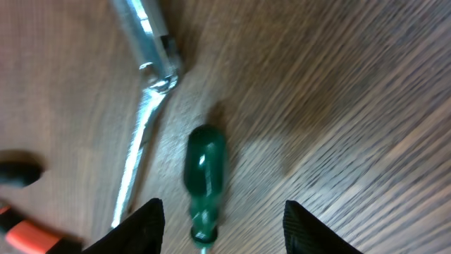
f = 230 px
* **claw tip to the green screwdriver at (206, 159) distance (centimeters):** 2.2
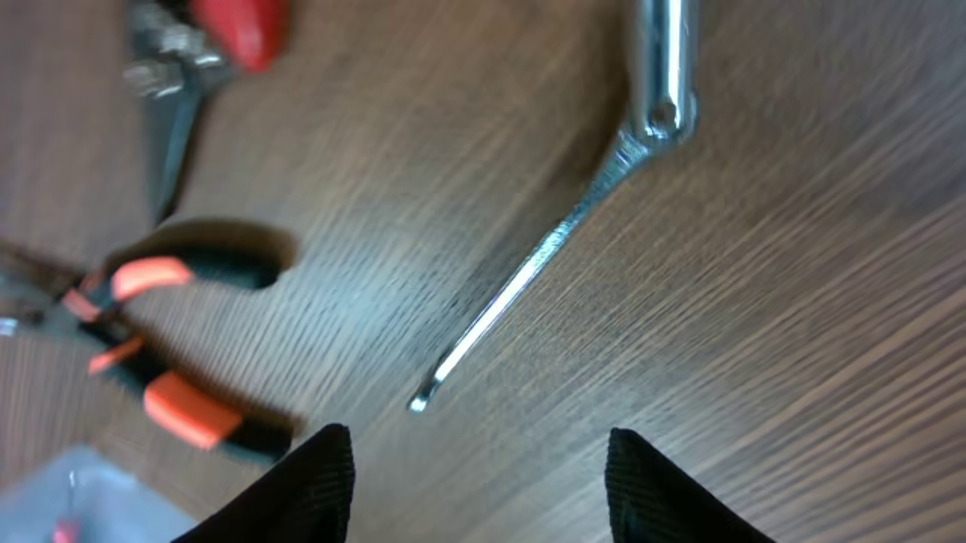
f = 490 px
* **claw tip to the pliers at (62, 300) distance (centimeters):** 20.7
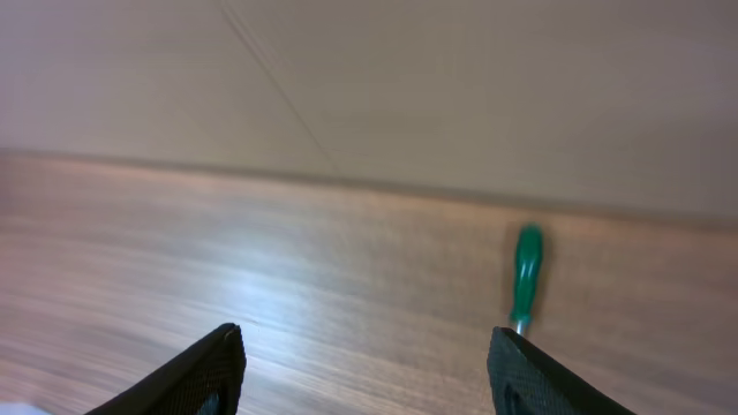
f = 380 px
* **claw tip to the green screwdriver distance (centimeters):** 21.2
